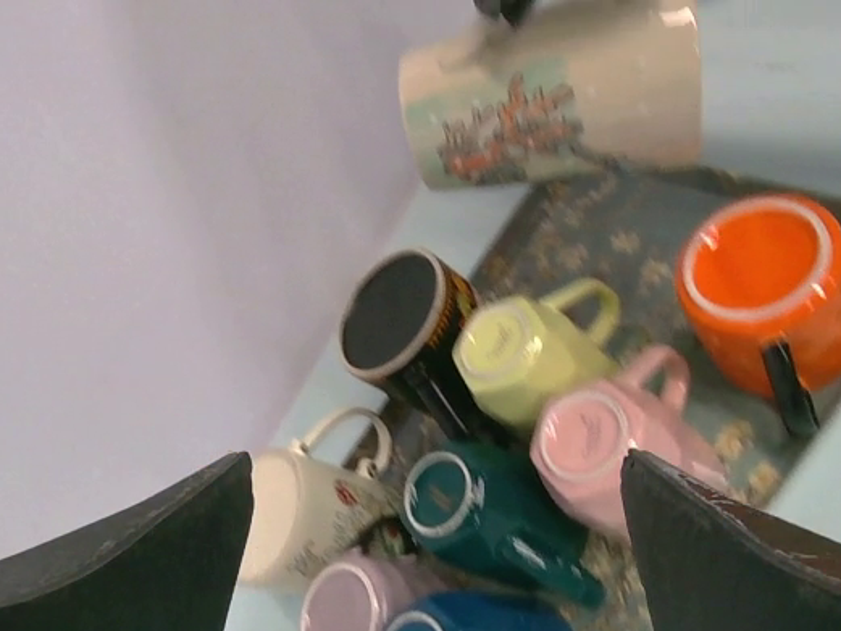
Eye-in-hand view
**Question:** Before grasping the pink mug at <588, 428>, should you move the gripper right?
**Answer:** yes

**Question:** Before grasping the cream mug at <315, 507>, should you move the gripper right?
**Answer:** no

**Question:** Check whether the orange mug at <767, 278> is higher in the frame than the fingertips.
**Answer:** yes

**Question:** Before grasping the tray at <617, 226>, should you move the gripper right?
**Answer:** yes

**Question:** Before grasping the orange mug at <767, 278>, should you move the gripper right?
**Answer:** yes

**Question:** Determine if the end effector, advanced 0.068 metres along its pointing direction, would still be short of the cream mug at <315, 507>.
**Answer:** yes

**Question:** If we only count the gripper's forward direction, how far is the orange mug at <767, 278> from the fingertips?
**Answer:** about 165 millimetres

